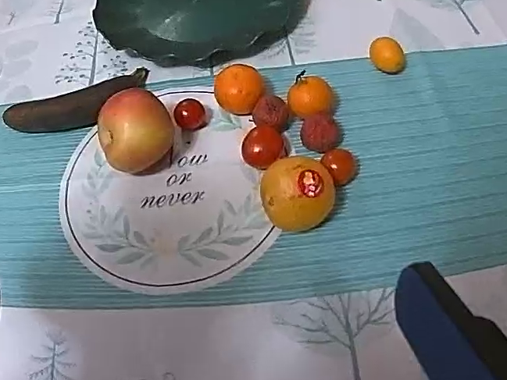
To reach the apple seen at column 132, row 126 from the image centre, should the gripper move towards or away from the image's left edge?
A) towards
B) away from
A
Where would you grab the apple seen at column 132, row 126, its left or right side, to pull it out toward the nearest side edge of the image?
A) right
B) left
B
